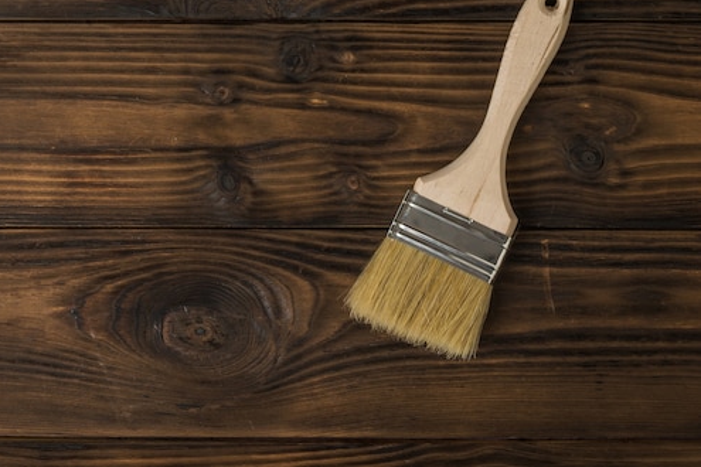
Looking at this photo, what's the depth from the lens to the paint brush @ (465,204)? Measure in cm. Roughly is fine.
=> Roughly 79 cm.
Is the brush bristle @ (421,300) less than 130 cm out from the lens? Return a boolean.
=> True
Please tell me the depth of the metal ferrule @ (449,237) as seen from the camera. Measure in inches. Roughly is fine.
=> Maybe 31 in.
